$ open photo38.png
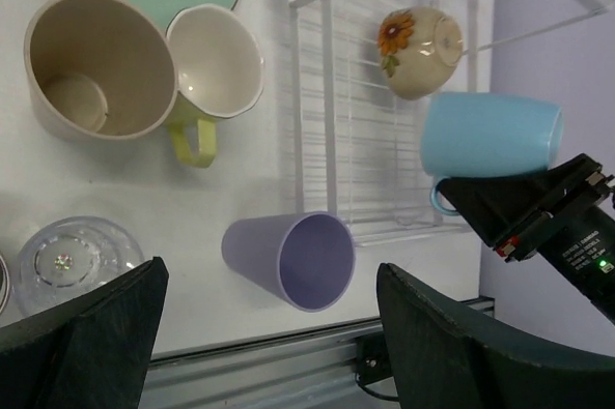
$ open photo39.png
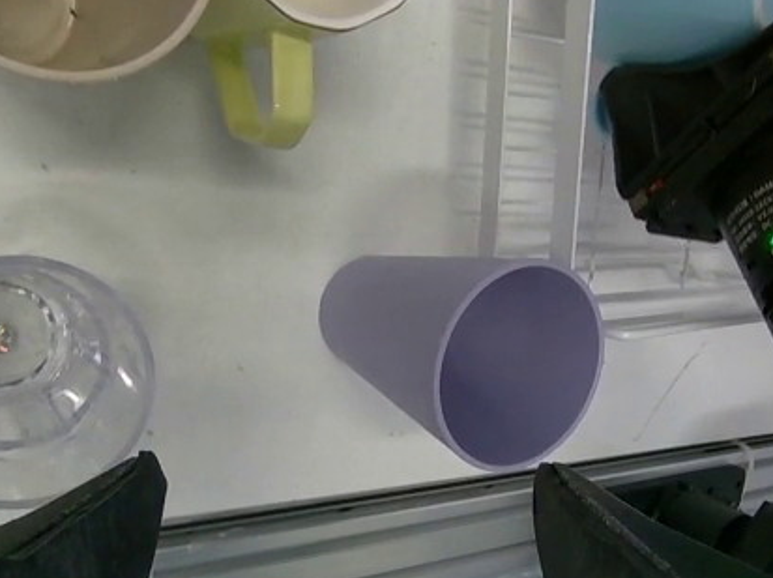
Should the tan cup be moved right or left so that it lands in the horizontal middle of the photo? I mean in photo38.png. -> right
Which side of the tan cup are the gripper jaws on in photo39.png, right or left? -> right
